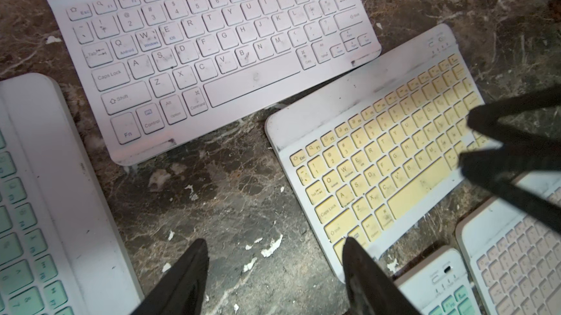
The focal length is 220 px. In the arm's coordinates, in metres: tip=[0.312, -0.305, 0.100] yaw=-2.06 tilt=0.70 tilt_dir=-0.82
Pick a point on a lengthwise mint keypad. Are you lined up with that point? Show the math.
Lengthwise mint keypad: at (26, 288)
Where the gripper would land, going straight down: (246, 214)
Offset right in the image ≈ -0.134 m
Offset up in the image ≈ -0.034 m
Image right, in the arm's axes = (cos(yaw), sin(yaw)) = (cos(-2.06), sin(-2.06)) = (-0.470, -0.883)
Image up, in the arm's axes = (-sin(yaw), cos(yaw)) = (0.883, -0.470)
Move = offset right × image right + offset up × image up = -0.134 × (-0.470, -0.883) + (-0.034) × (0.883, -0.470) = (0.033, 0.134) m
New position = tip + move = (0.312, -0.305) + (0.033, 0.134) = (0.345, -0.171) m
Distance to move = √(0.033² + 0.134²) = 0.138 m
Lined up (within 0.02 m)? 0.138 ≥ 0.02, so no
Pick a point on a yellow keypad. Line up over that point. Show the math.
Yellow keypad: at (318, 166)
Where the gripper would land, going straight down: (246, 214)
Offset right in the image ≈ 0.063 m
Offset up in the image ≈ 0.035 m
Image right, in the arm's axes = (cos(yaw), sin(yaw)) = (cos(-2.06), sin(-2.06)) = (-0.470, -0.883)
Image up, in the arm's axes = (-sin(yaw), cos(yaw)) = (0.883, -0.470)
Move = offset right × image right + offset up × image up = 0.063 × (-0.470, -0.883) + 0.035 × (0.883, -0.470) = (0.001, -0.072) m
New position = tip + move = (0.312, -0.305) + (0.001, -0.072) = (0.313, -0.377) m
Distance to move = √(0.001² + (-0.072)²) = 0.072 m
Lined up before moving (within 0.02 m)? 0.072 ≥ 0.02, so no
